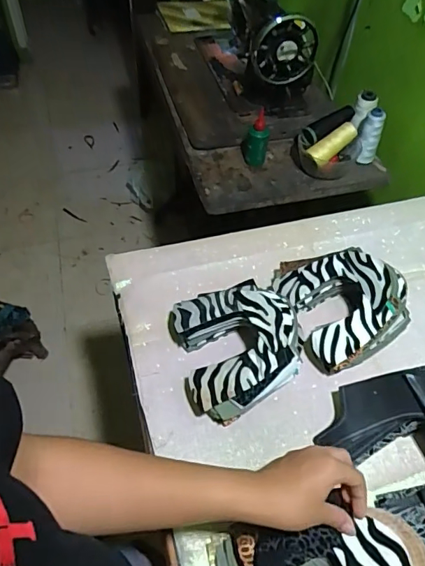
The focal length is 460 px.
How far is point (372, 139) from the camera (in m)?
0.900
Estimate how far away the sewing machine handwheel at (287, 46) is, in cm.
91.4
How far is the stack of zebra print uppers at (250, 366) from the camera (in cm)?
61.5
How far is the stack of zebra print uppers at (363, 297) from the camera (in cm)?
67.2
